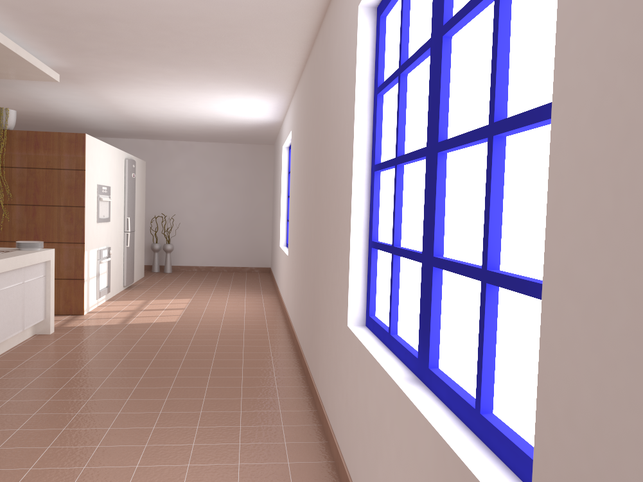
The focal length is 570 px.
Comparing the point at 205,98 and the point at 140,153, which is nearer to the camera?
the point at 205,98

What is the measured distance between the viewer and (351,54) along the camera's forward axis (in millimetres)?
2669

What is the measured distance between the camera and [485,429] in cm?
130

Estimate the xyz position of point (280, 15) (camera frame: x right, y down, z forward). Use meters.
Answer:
(-0.27, -1.47, 3.73)

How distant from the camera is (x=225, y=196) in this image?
1106cm

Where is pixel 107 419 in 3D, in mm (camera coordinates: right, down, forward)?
(-1225, 1022, 3253)

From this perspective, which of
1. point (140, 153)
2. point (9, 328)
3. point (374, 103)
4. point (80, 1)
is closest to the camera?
point (374, 103)

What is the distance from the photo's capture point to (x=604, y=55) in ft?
2.47

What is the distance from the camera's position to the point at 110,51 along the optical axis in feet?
15.5

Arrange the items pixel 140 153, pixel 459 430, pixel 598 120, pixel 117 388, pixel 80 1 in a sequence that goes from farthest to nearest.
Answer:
1. pixel 140 153
2. pixel 117 388
3. pixel 80 1
4. pixel 459 430
5. pixel 598 120

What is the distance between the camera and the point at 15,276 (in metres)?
4.57

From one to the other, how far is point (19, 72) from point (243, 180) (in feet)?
20.5

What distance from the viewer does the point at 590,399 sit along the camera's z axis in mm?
764

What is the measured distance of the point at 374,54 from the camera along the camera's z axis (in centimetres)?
255

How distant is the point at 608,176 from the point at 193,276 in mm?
9774

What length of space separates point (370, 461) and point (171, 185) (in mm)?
9543

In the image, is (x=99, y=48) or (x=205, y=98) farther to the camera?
(x=205, y=98)

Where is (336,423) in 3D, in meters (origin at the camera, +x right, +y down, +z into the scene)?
(0.08, 0.91, 2.82)

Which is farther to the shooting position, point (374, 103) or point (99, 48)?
point (99, 48)

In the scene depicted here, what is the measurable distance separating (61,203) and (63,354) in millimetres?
2191

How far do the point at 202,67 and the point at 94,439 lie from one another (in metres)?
3.39

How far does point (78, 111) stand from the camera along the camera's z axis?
7.78m

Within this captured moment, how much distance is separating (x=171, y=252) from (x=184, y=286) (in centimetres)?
198
